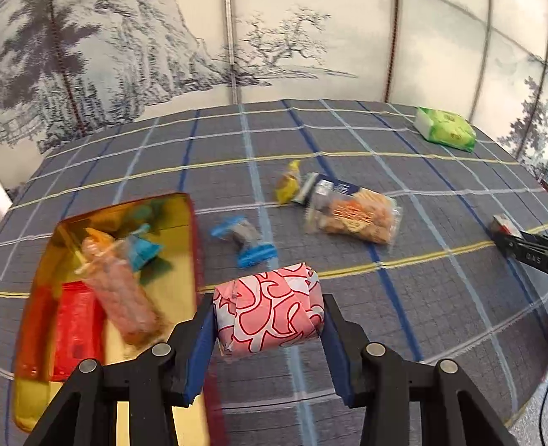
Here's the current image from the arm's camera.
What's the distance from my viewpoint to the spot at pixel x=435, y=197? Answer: 327 mm
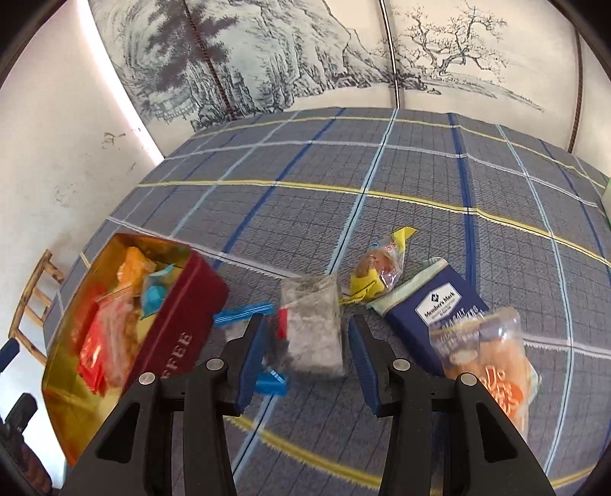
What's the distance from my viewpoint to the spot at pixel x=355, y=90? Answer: 465 mm
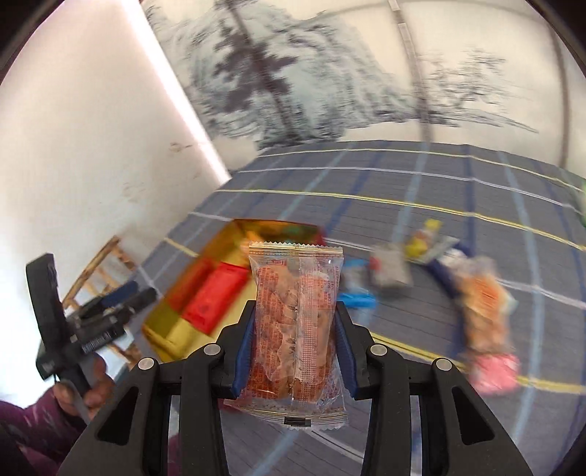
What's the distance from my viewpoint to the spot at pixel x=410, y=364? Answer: 71 mm
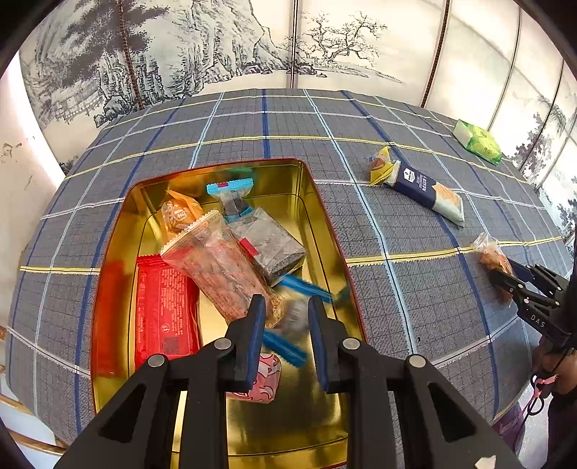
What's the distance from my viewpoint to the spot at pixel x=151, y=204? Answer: 197 mm
